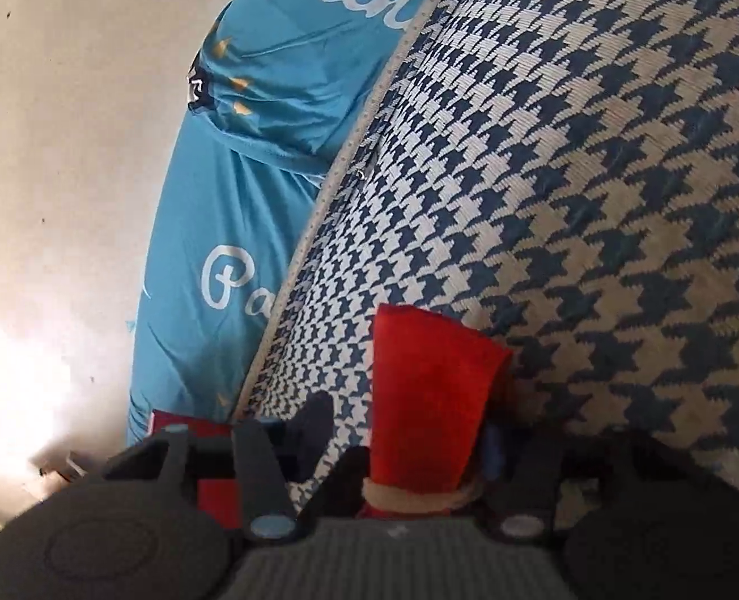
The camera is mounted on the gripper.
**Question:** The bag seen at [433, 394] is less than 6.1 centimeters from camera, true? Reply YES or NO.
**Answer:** NO

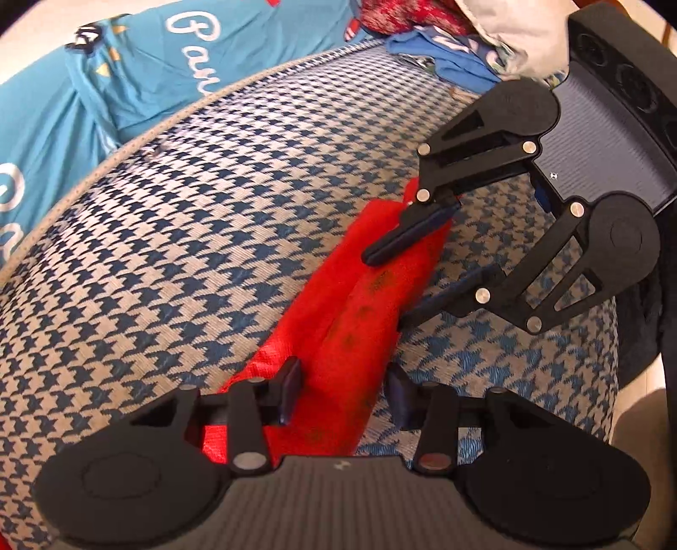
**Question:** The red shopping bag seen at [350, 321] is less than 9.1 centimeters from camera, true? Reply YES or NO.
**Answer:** NO

